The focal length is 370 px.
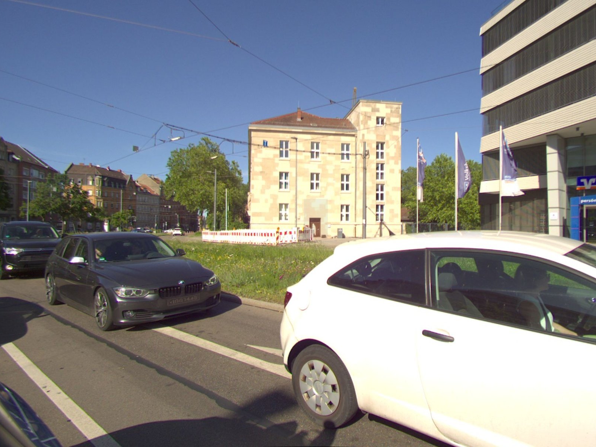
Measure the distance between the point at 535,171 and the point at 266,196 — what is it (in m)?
26.1

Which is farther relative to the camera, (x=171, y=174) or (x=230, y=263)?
(x=171, y=174)

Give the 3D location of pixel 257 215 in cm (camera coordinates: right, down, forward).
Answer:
(-449, -83, 4176)

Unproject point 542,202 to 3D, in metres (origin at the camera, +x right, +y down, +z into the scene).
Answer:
(20.91, -1.74, 30.98)

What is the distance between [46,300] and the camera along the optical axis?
7.52 meters

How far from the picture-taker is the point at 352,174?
4334cm

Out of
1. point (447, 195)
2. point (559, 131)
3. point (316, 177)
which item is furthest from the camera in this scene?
point (447, 195)

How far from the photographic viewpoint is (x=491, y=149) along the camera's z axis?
33.0 m

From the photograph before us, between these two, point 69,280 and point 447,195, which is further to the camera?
point 447,195

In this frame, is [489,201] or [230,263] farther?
[489,201]

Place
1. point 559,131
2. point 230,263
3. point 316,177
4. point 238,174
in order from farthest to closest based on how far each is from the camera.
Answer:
1. point 238,174
2. point 316,177
3. point 559,131
4. point 230,263

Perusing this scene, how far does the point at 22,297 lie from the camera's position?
842 centimetres

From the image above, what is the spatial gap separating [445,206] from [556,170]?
150 feet

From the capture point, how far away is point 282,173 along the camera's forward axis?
4223 cm

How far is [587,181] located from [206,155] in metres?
54.1

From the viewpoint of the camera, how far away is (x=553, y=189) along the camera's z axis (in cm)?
2760

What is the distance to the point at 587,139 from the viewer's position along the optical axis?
27859 mm

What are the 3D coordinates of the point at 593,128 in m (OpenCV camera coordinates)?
(21.25, -6.60, 25.82)

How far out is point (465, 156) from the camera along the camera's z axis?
75.2ft

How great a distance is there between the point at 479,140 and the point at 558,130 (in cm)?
833

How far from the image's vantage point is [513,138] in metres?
30.3

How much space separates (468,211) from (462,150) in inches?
1771

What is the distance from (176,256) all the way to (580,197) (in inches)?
1164
